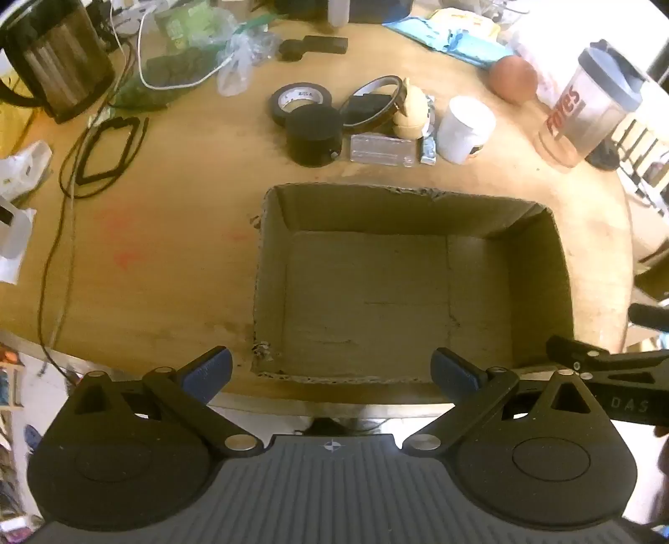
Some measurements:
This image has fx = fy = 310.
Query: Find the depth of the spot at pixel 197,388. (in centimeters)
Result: It's 10.2 cm away.
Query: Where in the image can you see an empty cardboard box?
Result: 539,268
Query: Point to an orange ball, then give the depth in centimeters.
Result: 512,77, 31.9 cm
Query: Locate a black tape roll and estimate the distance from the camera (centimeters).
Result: 299,94, 33.3 cm
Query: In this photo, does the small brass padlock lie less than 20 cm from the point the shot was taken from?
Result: I don't see a small brass padlock.
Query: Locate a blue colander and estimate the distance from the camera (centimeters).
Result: I can't spot any blue colander.
